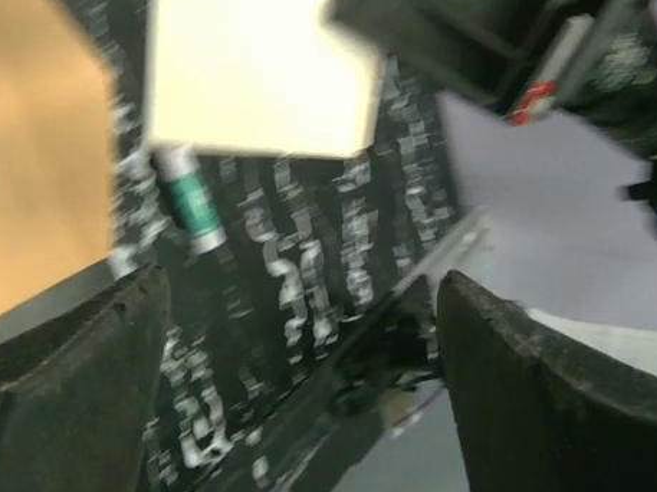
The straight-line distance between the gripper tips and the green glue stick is 319 mm.
